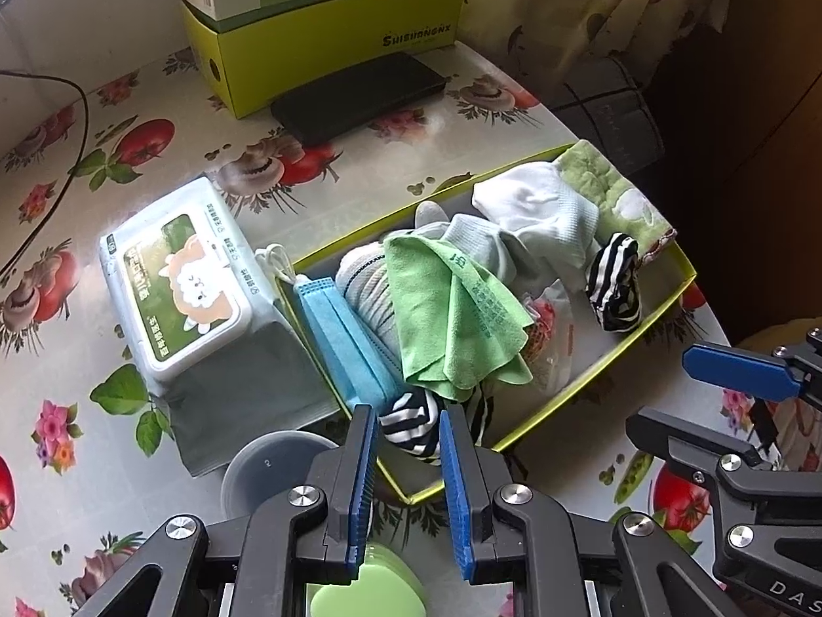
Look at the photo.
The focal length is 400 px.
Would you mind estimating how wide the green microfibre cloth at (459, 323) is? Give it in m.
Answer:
My estimate is 0.071 m.
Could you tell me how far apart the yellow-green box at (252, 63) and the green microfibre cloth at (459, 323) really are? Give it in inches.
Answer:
Looks like 11.3 in.
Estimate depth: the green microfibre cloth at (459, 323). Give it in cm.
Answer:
It's 20.3 cm away.
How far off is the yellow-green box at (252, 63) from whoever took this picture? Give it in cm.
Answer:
I'd say 28.3 cm.
